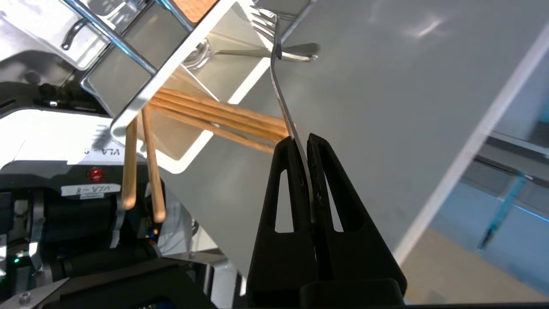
(1) Please compute the straight-line distance between the surface at (69, 237) and the surface at (22, 216). I need it in m.
Solution: 0.093
(2) What's nearer the camera in this picture, the surface at (88, 258) or the surface at (78, 183)?
Solution: surface at (88, 258)
(3) What distance separates the surface at (32, 189) from the camera? I need it in m.
Solution: 0.524
